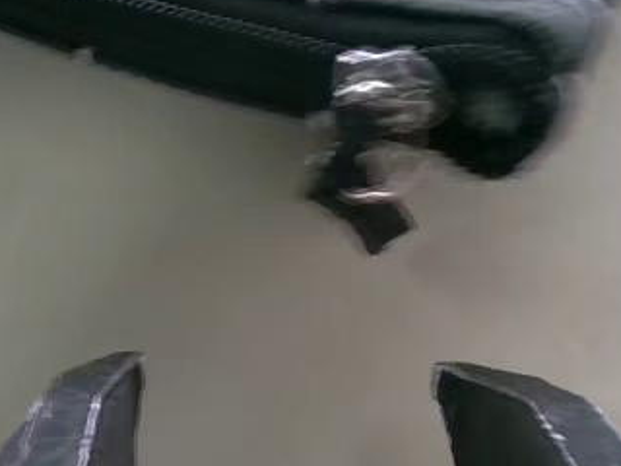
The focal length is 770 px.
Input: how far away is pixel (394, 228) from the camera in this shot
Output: 10 cm
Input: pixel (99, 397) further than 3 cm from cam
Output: yes
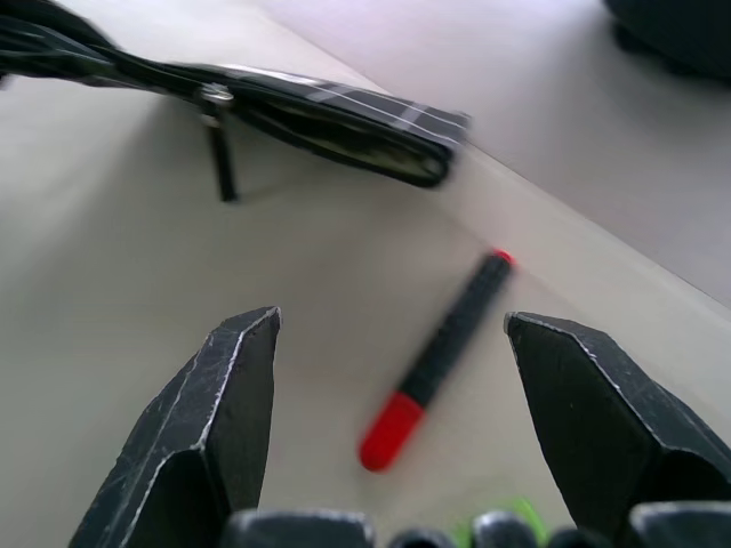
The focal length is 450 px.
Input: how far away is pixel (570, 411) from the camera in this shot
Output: 8 cm
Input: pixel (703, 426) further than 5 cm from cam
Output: yes
